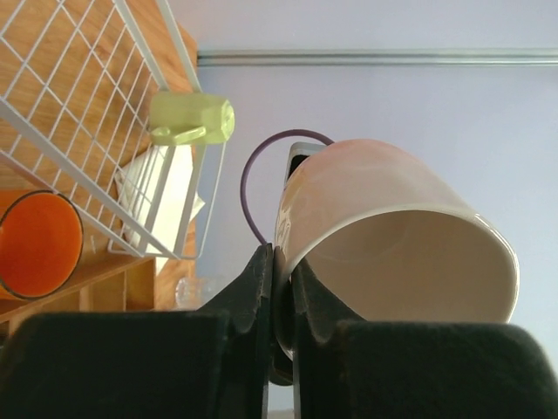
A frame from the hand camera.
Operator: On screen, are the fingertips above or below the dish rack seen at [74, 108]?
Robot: below
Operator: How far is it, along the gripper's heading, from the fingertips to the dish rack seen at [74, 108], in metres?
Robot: around 0.276 m
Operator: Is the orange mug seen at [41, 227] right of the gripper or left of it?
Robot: left
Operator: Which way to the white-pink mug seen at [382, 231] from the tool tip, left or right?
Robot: right
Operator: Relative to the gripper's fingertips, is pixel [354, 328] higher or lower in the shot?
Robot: lower
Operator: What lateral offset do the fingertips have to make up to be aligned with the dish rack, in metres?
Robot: left 0.264 m
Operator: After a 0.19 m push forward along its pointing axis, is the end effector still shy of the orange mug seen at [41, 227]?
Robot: no
